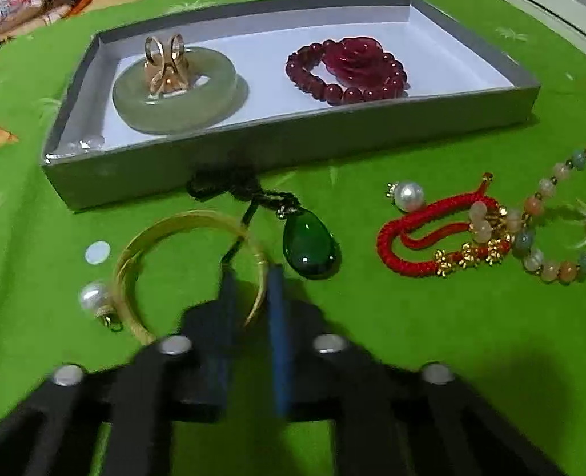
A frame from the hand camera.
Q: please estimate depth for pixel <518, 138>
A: Close to 19.0 cm.
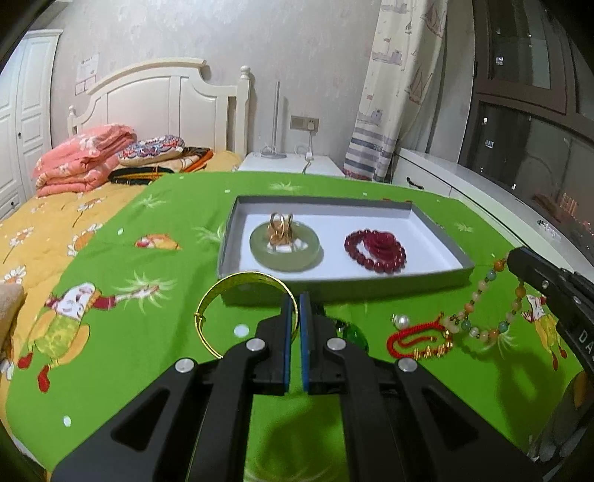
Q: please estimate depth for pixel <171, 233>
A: Close to 27.4 cm.
